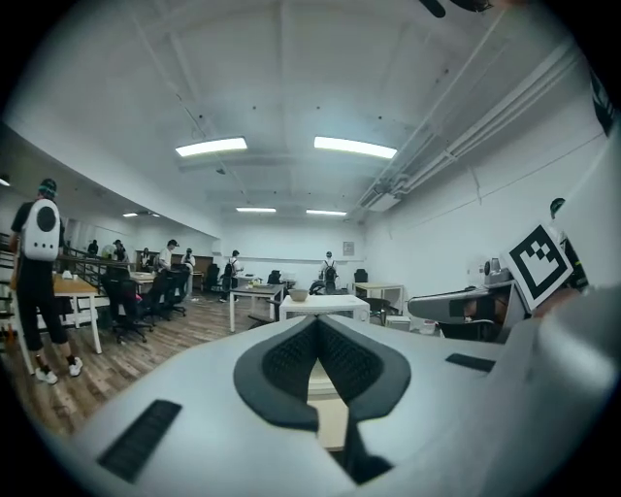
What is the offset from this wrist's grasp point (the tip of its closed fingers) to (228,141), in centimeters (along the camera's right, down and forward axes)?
(-115.4, -146.9, 147.3)

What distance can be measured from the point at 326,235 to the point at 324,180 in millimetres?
2287

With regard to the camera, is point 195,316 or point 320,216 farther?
point 320,216

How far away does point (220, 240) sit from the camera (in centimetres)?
501.5

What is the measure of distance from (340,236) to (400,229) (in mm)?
2378

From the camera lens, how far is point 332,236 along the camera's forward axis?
551.8cm

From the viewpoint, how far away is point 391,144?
92.53 inches

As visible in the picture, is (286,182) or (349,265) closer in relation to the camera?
(286,182)

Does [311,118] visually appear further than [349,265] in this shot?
No

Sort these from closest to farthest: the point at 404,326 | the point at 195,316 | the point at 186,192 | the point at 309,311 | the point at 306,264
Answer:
the point at 309,311 → the point at 404,326 → the point at 195,316 → the point at 186,192 → the point at 306,264

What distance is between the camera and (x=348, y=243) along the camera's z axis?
556.1cm

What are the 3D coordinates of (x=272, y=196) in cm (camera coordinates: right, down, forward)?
(-127.9, -153.2, 442.2)

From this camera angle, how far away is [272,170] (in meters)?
3.26

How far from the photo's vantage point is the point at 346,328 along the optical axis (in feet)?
0.27

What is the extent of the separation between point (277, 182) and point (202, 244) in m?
3.61

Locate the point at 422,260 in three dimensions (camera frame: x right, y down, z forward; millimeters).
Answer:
(2371, 345, 2702)

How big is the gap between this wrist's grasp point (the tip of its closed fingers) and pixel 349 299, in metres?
0.72

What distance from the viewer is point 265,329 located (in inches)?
3.12

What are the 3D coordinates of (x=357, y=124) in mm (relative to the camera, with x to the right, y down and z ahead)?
(790, -2107, 2073)

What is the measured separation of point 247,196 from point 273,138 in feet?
7.37

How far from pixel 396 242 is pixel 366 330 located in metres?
4.28

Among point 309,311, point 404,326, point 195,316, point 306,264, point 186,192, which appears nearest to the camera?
point 309,311

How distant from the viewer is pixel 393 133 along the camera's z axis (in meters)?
2.10

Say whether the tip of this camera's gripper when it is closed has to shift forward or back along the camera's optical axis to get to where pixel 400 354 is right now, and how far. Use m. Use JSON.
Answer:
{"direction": "back", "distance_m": 0.059}

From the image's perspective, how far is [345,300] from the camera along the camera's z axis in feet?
2.43

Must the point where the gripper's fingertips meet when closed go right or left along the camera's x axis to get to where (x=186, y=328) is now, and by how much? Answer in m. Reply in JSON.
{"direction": "left", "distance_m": 2.169}

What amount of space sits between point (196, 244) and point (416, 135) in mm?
6854
